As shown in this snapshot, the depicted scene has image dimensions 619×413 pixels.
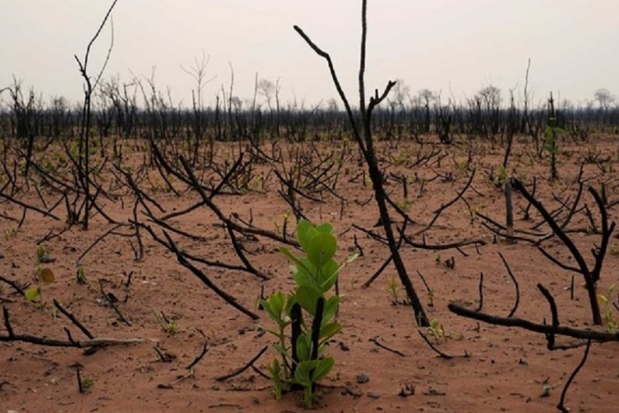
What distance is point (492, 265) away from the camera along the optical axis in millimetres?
3421

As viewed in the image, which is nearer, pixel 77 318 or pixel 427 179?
pixel 77 318

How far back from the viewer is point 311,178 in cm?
610

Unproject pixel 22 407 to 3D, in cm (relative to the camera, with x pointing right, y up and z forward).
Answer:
(-84, -59, 188)

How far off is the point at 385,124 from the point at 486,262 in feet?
42.3

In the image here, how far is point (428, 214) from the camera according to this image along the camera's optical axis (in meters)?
5.11

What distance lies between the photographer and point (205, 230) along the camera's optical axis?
4.39 meters

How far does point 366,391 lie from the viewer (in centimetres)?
185

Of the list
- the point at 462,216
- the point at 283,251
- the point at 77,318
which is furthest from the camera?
the point at 462,216

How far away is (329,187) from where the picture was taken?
6146mm

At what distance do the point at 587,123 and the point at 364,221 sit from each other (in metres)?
24.7

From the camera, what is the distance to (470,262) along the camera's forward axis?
347 centimetres

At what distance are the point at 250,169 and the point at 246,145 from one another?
3.04m

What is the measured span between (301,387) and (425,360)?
1.50 ft

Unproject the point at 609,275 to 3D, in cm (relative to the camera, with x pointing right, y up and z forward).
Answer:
(146, -34, 316)

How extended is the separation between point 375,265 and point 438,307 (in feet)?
2.58

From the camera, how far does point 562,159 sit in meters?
8.59

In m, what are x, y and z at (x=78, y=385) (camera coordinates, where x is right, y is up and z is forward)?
(-0.72, -0.56, 2.01)

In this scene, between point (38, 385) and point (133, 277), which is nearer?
point (38, 385)

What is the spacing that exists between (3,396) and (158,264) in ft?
4.96

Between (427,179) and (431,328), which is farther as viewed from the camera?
(427,179)

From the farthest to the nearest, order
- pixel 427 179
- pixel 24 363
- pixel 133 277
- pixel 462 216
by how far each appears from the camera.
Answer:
pixel 427 179, pixel 462 216, pixel 133 277, pixel 24 363

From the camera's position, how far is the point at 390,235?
2.16 metres
